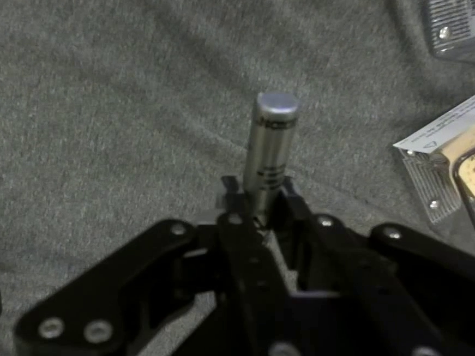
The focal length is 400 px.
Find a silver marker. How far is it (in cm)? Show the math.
Location: (269, 149)
Edges: (259, 214), (278, 93)
Span in pixels = sqrt((278 - 259)^2 + (214 - 93)^2) = 122 px
Actual span: about 4.7 cm
Depth = focal length * actual span / span in pixels = 400 * 4.7 / 122 = 15.4 cm
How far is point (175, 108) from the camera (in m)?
0.282
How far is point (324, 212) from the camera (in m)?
0.312
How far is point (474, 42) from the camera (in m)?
0.293
